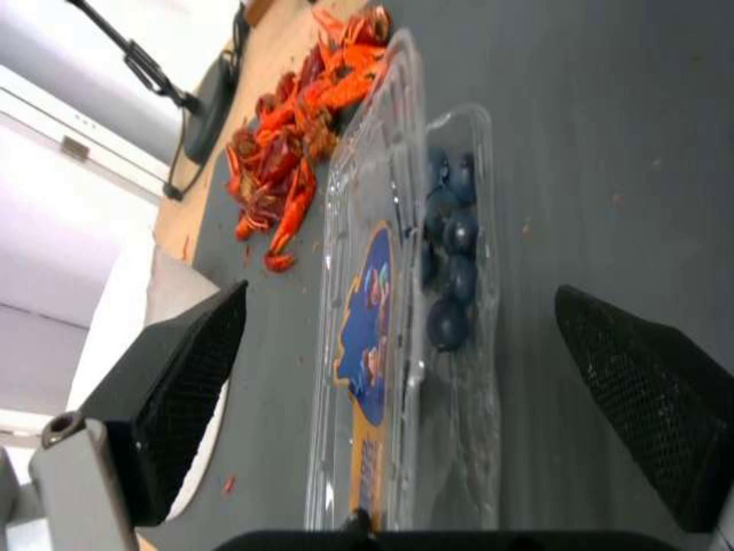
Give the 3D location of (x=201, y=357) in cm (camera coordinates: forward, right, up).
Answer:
(8.7, -3.9, -1.3)

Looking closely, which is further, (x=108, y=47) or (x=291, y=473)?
(x=108, y=47)

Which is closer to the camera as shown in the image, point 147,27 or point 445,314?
point 445,314

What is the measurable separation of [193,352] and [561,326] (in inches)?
4.21

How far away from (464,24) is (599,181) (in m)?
0.14

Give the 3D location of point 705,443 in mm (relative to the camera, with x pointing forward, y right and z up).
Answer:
(68, 63, -22)

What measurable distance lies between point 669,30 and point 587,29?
0.117 ft

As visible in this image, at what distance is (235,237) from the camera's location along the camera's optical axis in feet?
1.42

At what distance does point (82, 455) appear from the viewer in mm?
60

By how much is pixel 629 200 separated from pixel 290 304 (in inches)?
9.39

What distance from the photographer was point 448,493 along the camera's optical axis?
0.17 meters

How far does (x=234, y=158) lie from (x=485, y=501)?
376mm

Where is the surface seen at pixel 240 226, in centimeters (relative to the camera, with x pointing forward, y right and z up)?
(39.0, -13.4, 4.3)

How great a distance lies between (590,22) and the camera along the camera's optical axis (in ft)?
0.60

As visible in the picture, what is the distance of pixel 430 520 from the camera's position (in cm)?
17.7

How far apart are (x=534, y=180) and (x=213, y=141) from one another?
1.835ft

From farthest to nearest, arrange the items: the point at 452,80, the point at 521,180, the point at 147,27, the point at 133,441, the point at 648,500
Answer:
1. the point at 147,27
2. the point at 452,80
3. the point at 521,180
4. the point at 648,500
5. the point at 133,441

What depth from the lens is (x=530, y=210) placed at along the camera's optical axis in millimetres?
181

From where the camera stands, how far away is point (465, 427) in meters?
0.18

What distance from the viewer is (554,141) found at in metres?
0.18

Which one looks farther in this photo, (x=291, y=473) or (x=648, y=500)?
(x=291, y=473)

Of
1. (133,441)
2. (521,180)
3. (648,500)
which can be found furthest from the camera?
(521,180)

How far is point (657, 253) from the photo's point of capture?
0.458 feet
